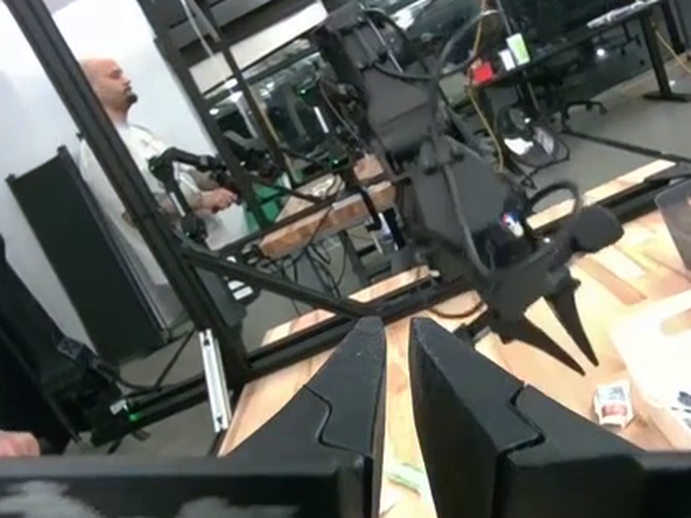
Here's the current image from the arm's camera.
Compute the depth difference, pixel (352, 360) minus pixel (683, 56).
-4.31m.
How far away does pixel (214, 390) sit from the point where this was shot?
0.78m.
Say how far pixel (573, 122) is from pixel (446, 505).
4.98m.
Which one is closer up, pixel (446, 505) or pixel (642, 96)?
Pixel (446, 505).
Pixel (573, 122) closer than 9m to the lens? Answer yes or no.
Yes.
